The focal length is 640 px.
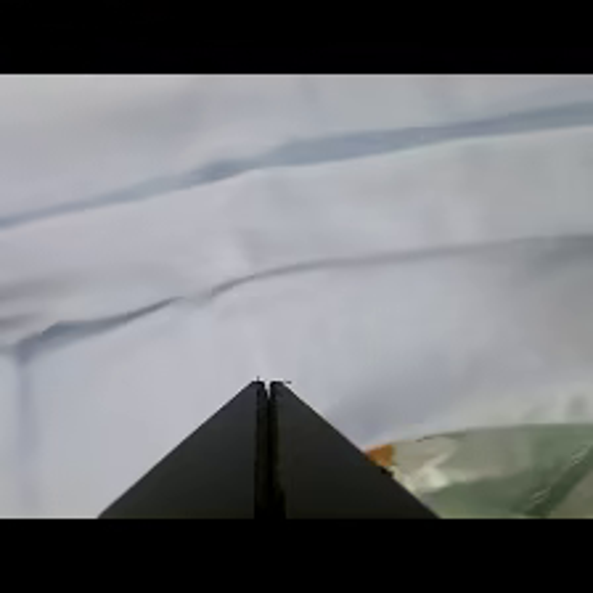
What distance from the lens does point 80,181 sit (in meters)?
0.220

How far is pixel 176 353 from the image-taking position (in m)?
0.245

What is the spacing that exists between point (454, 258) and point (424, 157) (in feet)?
0.171

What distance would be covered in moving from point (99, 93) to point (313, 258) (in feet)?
0.351

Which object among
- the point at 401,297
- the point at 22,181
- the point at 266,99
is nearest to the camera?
the point at 22,181

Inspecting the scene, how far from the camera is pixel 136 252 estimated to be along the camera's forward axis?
9.15 inches

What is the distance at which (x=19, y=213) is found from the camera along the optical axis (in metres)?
0.211

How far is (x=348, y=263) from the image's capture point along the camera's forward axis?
28.1cm

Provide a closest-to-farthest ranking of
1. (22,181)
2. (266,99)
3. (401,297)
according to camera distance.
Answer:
(22,181) < (266,99) < (401,297)

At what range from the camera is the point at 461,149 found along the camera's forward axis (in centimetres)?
30.5

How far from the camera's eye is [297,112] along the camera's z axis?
0.848 feet

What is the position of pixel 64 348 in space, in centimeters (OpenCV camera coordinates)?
(-7.4, 1.5, 22.4)

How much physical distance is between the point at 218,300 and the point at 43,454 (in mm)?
85

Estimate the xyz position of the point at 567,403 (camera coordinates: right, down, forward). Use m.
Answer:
(0.172, 0.057, 0.375)

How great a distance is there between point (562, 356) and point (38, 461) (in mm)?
288

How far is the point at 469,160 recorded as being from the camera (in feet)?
1.010

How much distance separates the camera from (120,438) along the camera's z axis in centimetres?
23.8

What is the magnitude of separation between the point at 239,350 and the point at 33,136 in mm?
111

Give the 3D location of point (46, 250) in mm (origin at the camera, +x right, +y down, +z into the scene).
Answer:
(-78, -19, 217)

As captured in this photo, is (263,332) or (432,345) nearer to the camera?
(263,332)

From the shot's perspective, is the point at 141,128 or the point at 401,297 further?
the point at 401,297

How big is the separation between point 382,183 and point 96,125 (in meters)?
0.127
